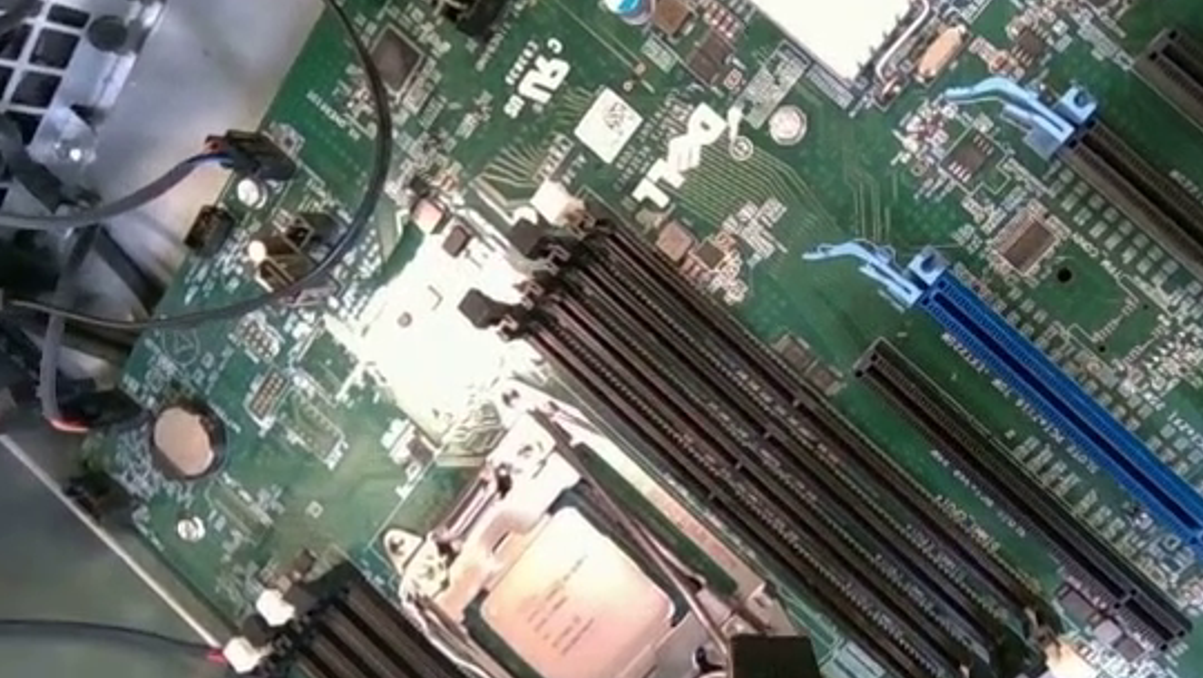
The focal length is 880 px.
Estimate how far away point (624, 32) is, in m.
0.196
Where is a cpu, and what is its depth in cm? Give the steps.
Location: (575, 601)
Endpoints: (516, 563), (633, 666)
Size in the image = sqrt((633 - 516)^2 + (666 - 563)^2) = 156 px
Physical size ≈ 4.0 cm
Depth = focal length * physical size / size in the image = 880 * 4.0 / 156 = 22.6 cm
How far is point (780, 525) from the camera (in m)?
0.208
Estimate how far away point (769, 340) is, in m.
0.202
